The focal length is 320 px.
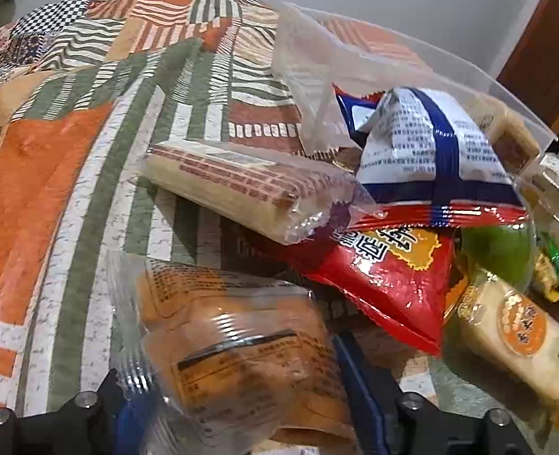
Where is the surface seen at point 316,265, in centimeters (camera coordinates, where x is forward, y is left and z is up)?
(11.7, -1.4, -1.4)

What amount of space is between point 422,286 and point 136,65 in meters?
0.283

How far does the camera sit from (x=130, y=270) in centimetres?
9.6

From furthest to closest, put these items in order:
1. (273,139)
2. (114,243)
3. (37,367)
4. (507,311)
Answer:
1. (273,139)
2. (114,243)
3. (507,311)
4. (37,367)

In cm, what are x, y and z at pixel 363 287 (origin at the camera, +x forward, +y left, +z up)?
(11.2, -3.1, -2.1)

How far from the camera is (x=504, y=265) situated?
0.441 feet

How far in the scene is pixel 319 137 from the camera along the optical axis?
0.653 ft

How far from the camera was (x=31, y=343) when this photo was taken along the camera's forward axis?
0.088 meters

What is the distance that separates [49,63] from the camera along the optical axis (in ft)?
1.028

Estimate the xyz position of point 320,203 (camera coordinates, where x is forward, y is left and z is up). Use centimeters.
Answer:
(10.0, -1.3, 0.8)

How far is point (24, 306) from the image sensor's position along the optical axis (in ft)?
0.336

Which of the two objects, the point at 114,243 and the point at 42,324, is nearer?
the point at 42,324

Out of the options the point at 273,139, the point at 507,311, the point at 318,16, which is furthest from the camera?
the point at 318,16

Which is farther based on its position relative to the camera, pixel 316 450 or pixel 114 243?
pixel 114 243

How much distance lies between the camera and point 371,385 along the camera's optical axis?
8.2 cm

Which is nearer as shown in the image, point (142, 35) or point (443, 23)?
point (142, 35)

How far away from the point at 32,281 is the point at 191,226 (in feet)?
0.275

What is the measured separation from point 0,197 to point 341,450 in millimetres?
232

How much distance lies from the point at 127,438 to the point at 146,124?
18.3cm

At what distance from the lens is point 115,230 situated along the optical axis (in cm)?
13.8

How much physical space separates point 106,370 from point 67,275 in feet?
0.136

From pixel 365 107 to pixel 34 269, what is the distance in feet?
0.618

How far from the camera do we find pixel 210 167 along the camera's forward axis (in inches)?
4.72
